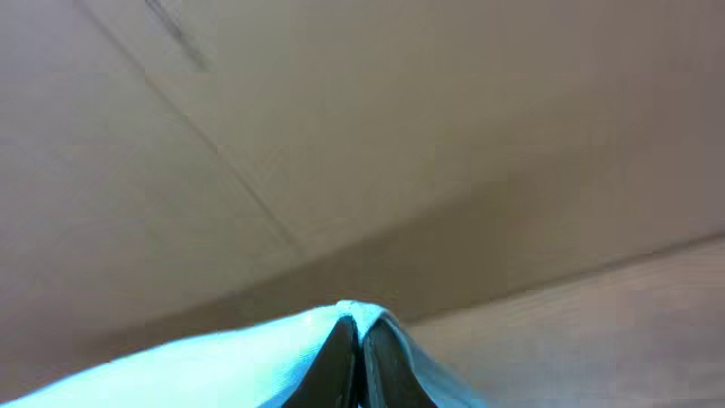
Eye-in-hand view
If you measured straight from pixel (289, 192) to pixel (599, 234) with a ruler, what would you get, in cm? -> 40.3 cm
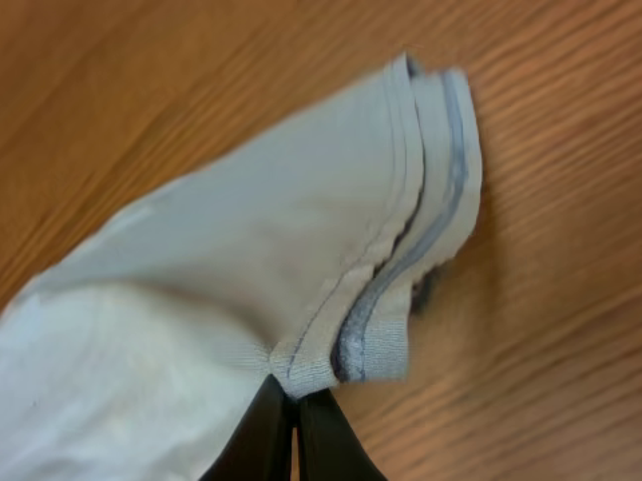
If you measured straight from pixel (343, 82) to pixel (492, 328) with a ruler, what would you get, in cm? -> 19.2 cm
